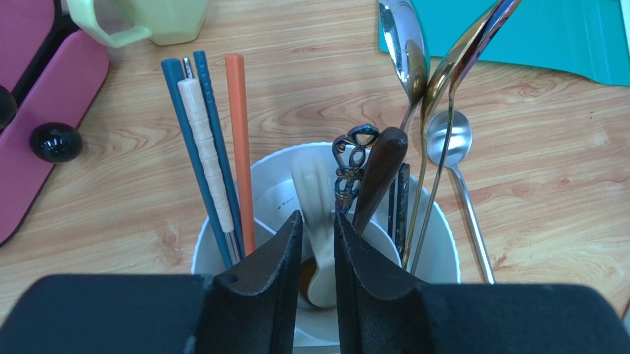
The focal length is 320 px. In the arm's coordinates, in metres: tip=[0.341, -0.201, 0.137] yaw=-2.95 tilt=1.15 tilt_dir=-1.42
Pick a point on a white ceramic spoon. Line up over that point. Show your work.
White ceramic spoon: pixel (312, 193)
Where the gripper would land: (317, 220)
Offset right in the image ≈ -0.003 m
Offset up in the image ≈ 0.011 m
Image right, in the arm's axes = (cos(yaw), sin(yaw)) = (cos(-2.95), sin(-2.95)) = (-0.982, -0.190)
Image up, in the arm's axes = (-sin(yaw), cos(yaw)) = (0.190, -0.982)
Move = offset right × image right + offset up × image up = -0.003 × (-0.982, -0.190) + 0.011 × (0.190, -0.982) = (0.005, -0.010) m
Goal = tip + move = (0.341, -0.201) + (0.005, -0.010) = (0.346, -0.211) m
Length of the move = √(0.005² + (-0.010)²) = 0.011 m
Lined up before moving (within 0.02 m)? 0.011 < 0.02, so yes
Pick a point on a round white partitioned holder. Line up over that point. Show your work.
Round white partitioned holder: pixel (442, 240)
Where the gripper would land: (317, 220)
Offset right in the image ≈ 0.078 m
Offset up in the image ≈ -0.004 m
Image right, in the arm's axes = (cos(yaw), sin(yaw)) = (cos(-2.95), sin(-2.95)) = (-0.982, -0.190)
Image up, in the arm's axes = (-sin(yaw), cos(yaw)) = (0.190, -0.982)
Move = offset right × image right + offset up × image up = 0.078 × (-0.982, -0.190) + (-0.004) × (0.190, -0.982) = (-0.077, -0.011) m
Goal = tip + move = (0.341, -0.201) + (-0.077, -0.011) = (0.264, -0.212) m
Length of the move = √((-0.077)² + (-0.011)²) = 0.078 m
Lined up before moving (within 0.02 m)? 0.078 ≥ 0.02, so no
